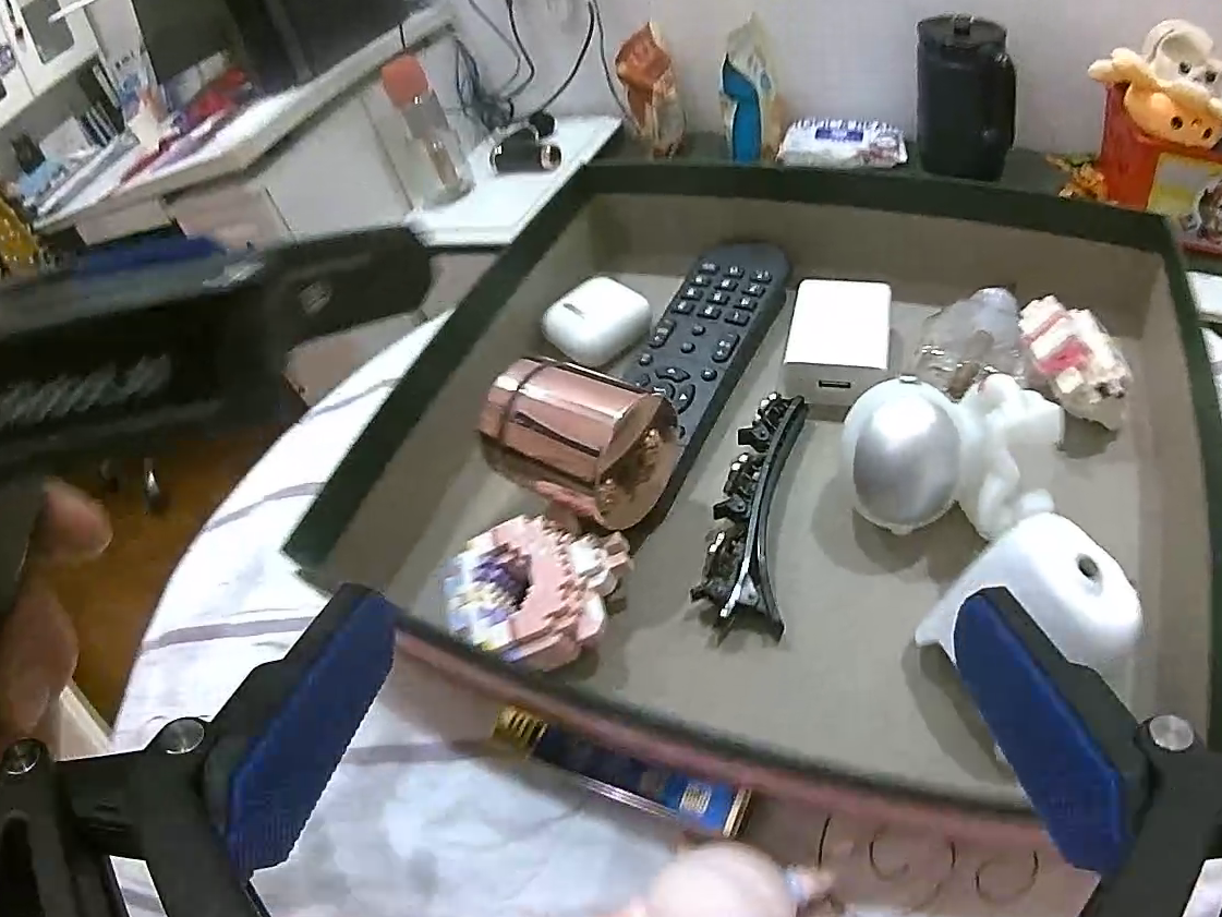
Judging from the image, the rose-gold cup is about seven centimetres long.
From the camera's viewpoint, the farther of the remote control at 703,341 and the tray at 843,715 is the remote control.
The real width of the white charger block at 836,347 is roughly four centimetres.
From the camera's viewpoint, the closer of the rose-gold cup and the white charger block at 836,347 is the rose-gold cup.
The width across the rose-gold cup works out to four centimetres.
